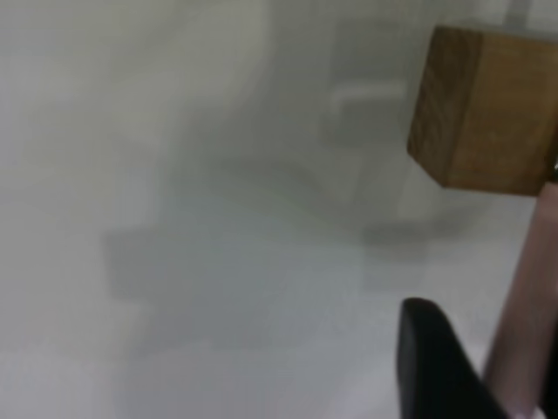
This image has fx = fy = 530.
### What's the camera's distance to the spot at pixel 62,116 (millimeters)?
151

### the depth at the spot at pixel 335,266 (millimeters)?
171

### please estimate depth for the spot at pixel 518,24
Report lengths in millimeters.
147

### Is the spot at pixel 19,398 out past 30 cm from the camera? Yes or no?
no

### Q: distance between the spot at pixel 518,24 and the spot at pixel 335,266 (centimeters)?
8.7

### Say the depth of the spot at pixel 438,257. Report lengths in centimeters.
17.1

